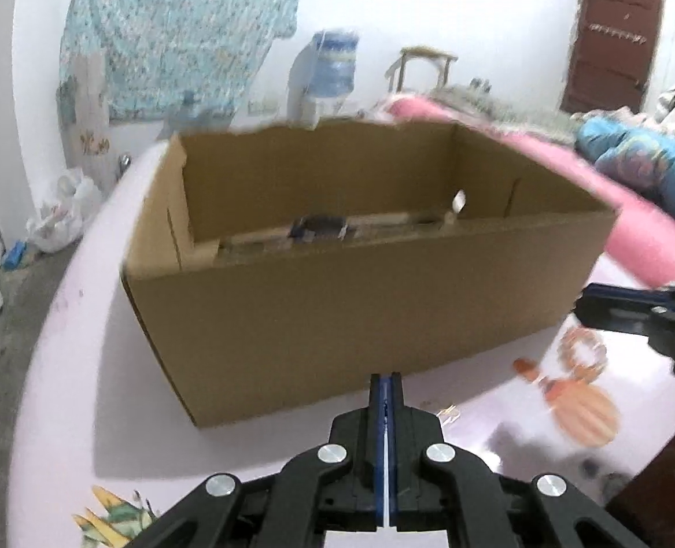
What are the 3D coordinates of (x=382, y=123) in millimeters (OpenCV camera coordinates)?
(41, -150, 329)

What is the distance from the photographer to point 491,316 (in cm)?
20.4

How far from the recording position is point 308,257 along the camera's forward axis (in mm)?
134

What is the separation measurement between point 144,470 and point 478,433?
0.19 metres

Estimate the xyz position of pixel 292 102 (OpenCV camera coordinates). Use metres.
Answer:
(-0.287, -1.001, 1.901)

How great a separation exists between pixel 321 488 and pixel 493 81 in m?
2.77

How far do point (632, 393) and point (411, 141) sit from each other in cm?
31.3

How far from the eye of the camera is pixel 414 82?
2.01 m

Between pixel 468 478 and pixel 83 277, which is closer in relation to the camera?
pixel 468 478

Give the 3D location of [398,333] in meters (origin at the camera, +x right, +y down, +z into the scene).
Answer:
(0.032, 0.031, 0.182)

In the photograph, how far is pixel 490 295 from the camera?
18.9 cm

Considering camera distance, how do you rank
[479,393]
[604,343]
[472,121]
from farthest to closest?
[472,121]
[604,343]
[479,393]

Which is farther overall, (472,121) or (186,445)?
(472,121)

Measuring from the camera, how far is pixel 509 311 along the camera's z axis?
209mm

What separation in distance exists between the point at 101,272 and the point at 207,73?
1.79m

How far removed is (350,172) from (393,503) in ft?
1.05

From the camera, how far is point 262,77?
1758 mm

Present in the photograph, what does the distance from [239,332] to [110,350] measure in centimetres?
15.1

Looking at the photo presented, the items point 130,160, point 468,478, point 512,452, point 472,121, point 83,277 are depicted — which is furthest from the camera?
point 130,160

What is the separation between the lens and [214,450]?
17.1 centimetres

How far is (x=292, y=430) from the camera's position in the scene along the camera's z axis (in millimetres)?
184

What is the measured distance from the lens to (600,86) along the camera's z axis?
1935 millimetres

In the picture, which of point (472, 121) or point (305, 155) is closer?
point (305, 155)
